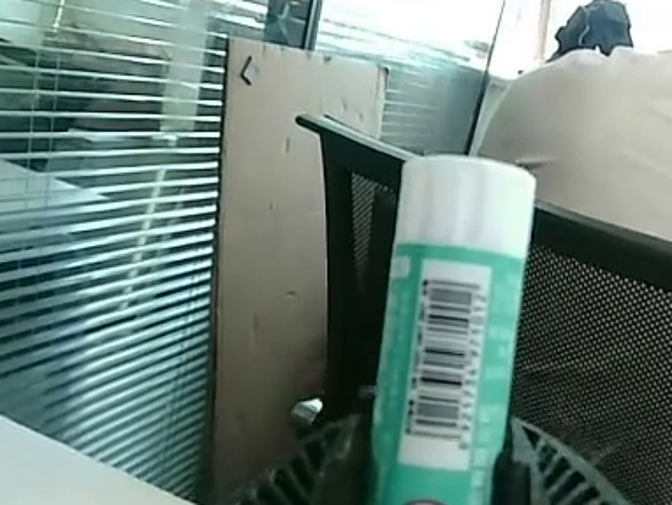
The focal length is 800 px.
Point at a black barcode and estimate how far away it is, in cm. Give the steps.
Position in the image: (451, 324)
Endpoints: (438, 438), (455, 280)
Size in the image = √((455 − 438)² + (438 − 280)²) = 159 px
Real size ≈ 2.5 cm
Distance from the camera = focal length × real size ÷ size in the image = 800 × 2.5 ÷ 159 = 12.6 cm
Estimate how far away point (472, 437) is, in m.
0.126
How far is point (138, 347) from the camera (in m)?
0.948
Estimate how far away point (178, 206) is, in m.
0.944
